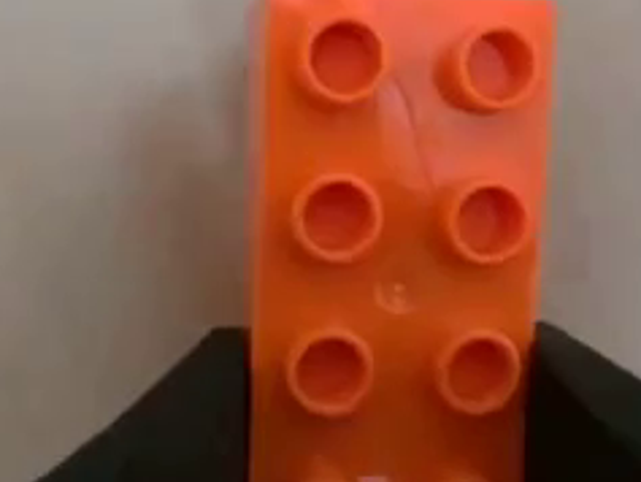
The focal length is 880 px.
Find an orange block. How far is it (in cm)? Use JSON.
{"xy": [404, 71], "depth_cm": 9.3}
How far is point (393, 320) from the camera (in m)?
0.095
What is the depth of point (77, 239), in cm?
12.0
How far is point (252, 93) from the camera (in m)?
0.112
